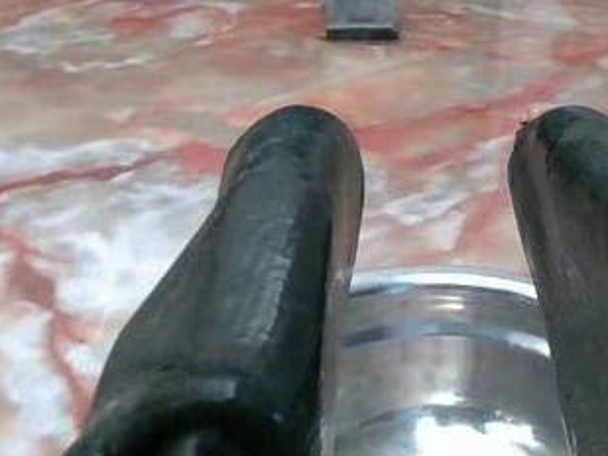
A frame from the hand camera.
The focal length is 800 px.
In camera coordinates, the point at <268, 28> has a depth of 654 mm.
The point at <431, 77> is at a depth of 546 mm.
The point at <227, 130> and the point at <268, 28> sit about 216 mm from each other.
